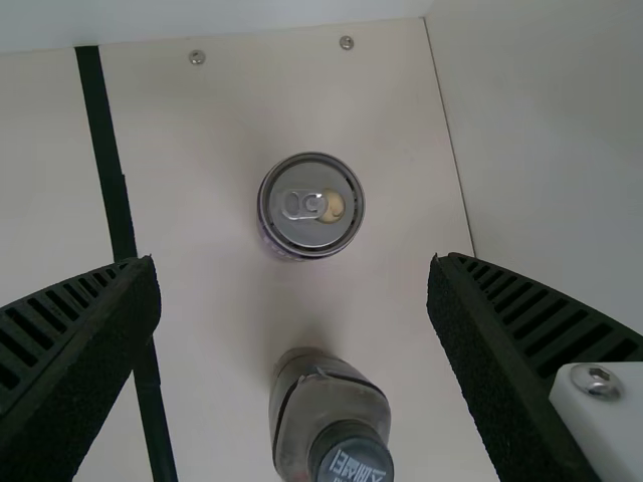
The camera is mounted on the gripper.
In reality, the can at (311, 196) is 5.6cm wide.
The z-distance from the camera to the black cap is 18.4cm.
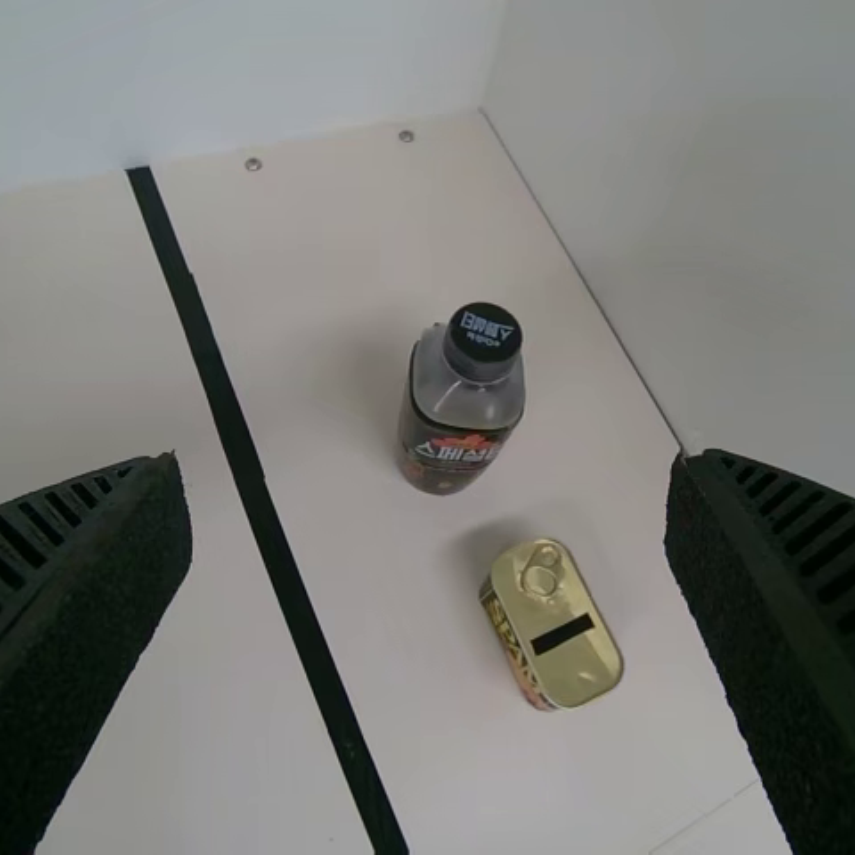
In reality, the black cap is 3.7cm wide.
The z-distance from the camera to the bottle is 38.1cm.
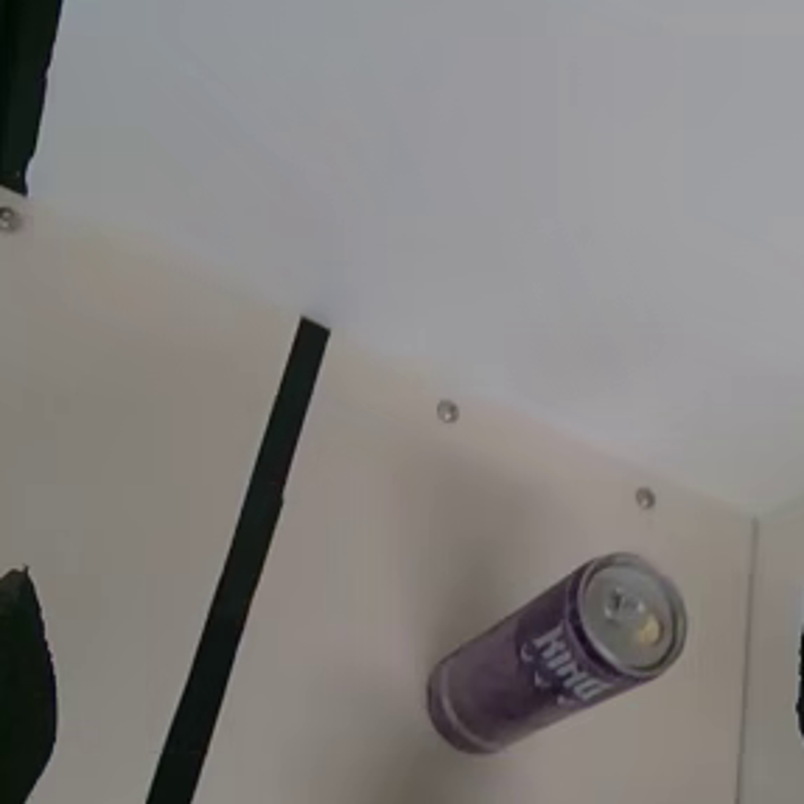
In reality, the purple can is 5.1cm wide.
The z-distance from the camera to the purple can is 45.5cm.
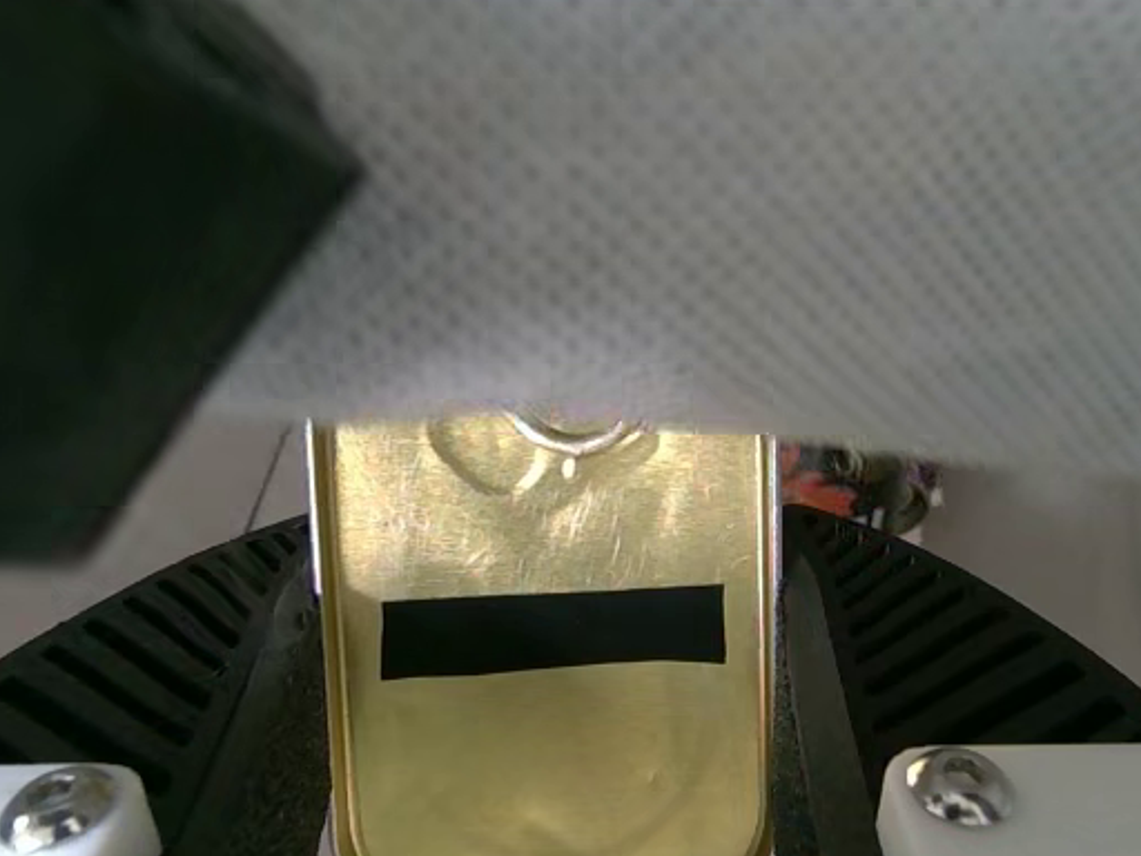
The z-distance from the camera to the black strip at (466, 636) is 10.4cm.
